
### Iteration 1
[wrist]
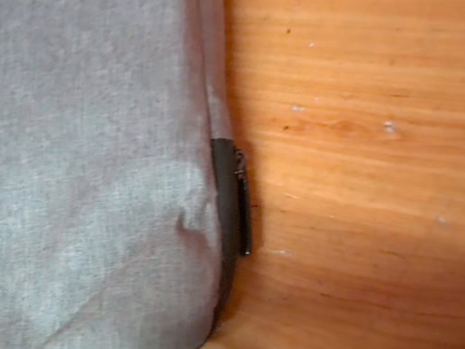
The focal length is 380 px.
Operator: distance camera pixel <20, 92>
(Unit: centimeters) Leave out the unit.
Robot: 14.5
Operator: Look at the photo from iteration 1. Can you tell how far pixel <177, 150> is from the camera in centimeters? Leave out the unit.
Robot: 13.3

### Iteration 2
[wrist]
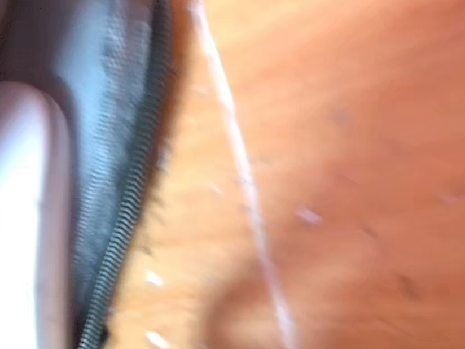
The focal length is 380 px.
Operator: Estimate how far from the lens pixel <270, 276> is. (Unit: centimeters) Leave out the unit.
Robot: 9.8

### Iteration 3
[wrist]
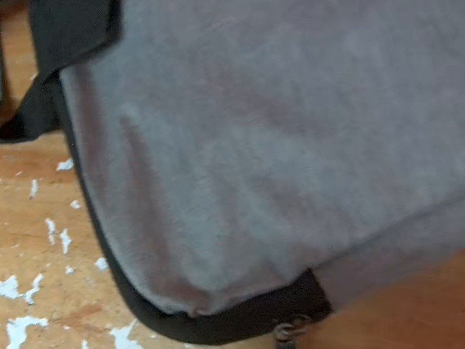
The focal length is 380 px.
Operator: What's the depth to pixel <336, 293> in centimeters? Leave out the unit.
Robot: 12.5
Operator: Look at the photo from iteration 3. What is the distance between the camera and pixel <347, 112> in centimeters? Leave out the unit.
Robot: 12.9
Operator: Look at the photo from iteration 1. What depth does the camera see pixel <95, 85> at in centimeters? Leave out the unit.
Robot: 14.1

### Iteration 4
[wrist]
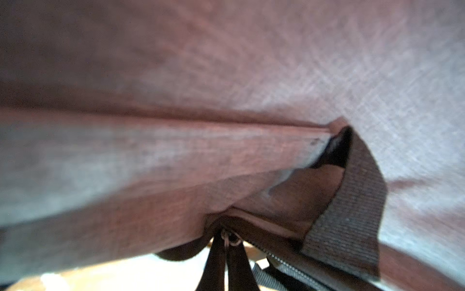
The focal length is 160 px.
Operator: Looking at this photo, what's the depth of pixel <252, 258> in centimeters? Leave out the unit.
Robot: 10.5
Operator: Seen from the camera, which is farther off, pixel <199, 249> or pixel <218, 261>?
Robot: pixel <199, 249>
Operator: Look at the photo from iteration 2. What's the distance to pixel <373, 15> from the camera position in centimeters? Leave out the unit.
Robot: 8.9
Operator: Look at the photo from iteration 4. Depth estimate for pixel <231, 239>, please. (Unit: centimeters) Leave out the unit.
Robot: 8.1
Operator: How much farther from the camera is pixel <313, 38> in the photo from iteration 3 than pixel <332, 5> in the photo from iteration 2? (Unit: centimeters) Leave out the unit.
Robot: 4.6
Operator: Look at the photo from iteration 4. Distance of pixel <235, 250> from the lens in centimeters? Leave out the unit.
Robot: 7.3
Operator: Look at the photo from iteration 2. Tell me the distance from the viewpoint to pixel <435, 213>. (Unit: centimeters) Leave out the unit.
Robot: 8.0
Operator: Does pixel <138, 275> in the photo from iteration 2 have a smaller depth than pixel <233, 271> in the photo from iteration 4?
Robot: No.
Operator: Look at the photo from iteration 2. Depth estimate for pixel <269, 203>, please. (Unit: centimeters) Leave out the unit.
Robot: 9.9
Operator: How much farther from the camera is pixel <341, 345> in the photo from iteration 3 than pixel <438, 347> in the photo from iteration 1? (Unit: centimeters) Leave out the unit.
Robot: 2.8
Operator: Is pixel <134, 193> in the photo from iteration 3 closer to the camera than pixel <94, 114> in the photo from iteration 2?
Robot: No.
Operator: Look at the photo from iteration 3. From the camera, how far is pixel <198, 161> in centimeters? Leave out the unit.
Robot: 13.6
